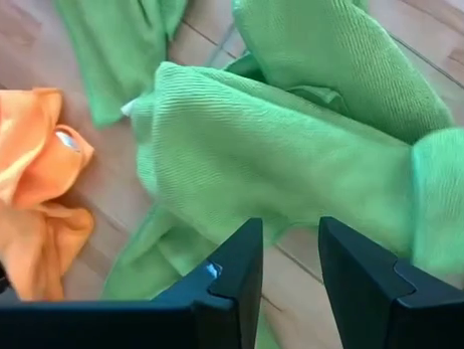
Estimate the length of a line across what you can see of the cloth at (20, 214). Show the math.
Real size ≈ 21.6 cm
Edge pixels: (20, 91), (20, 297)
Size in the image = 297 - 91 = 206 px
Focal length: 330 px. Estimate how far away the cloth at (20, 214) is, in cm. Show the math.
Depth = focal length * real size / size in the image = 330 * 21.6 / 206 = 34.6 cm
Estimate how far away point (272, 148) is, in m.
0.209
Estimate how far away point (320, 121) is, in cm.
21.0
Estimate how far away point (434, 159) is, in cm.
19.0
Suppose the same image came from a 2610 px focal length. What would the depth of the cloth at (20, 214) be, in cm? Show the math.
Depth = focal length * real size / size in the image = 2610 * 21.6 / 206 = 273.7 cm
